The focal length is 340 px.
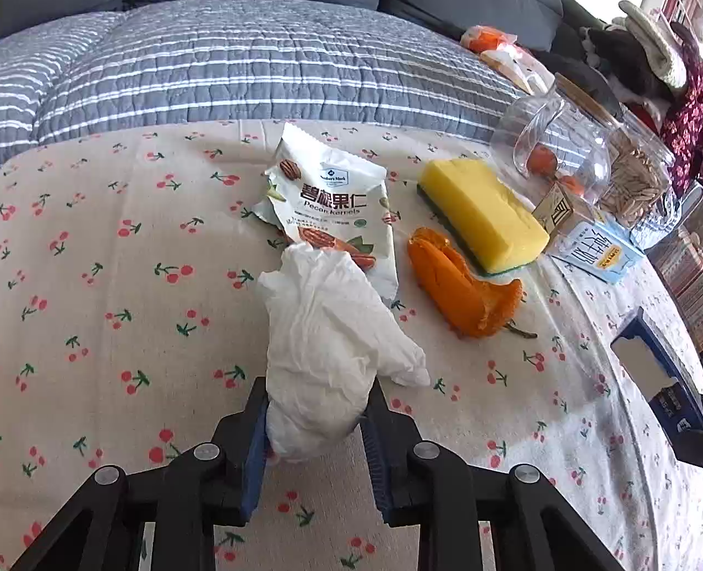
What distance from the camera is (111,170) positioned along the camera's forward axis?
0.170 metres

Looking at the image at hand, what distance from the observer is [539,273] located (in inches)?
8.89

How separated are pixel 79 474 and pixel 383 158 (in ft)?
0.892

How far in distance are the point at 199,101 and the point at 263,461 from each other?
0.880 ft

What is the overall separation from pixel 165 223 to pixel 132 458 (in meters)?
0.120

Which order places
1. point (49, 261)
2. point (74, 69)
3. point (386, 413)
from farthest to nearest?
point (74, 69), point (49, 261), point (386, 413)

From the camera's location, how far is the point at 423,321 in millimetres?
171

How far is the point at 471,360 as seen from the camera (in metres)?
0.165

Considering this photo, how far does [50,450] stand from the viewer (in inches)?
3.16

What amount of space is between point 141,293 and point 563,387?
239 mm

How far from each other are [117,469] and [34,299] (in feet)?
0.391

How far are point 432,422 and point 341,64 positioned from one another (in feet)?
0.986

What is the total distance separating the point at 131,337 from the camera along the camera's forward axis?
4.74 inches

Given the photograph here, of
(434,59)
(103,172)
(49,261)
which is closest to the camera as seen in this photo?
(49,261)

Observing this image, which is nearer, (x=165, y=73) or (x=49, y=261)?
(x=49, y=261)

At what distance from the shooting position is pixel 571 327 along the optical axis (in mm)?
204

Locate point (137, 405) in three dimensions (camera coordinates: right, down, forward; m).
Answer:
(-0.082, 0.046, 0.106)

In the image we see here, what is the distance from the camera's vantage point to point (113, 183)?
0.543ft

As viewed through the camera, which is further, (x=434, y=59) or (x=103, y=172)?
(x=434, y=59)

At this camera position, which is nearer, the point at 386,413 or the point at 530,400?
the point at 386,413

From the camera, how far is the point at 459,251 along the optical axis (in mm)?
213

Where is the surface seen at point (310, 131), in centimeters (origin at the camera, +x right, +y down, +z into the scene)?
(-2.9, -12.0, 24.3)

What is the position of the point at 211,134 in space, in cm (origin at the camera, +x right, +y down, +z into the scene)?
(-10.0, -11.2, 21.4)
